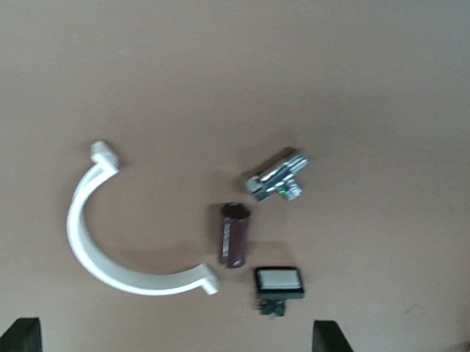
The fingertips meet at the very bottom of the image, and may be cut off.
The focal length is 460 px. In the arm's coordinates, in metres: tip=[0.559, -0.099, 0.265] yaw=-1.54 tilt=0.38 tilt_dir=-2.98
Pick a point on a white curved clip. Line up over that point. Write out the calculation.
White curved clip: pixel (128, 280)
Spot straight below the gripper: (176, 106)
Offset right in the picture ≈ -0.058 m
Offset up in the picture ≈ -0.186 m
Picture right, in the arm's axes = (cos(yaw), sin(yaw)) = (cos(-1.54), sin(-1.54)) = (0.031, -1.000)
Picture up, in the arm's axes = (-sin(yaw), cos(yaw)) = (1.000, 0.031)
Move = offset right × picture right + offset up × picture up = -0.058 × (0.031, -1.000) + (-0.186) × (1.000, 0.031) = (-0.188, 0.052) m
Target = tip + move = (0.559, -0.099) + (-0.188, 0.052) = (0.371, -0.047) m
Length of the move = √((-0.188)² + 0.052²) = 0.195 m
Lined up before moving (within 0.02 m)? 0.195 ≥ 0.02, so no
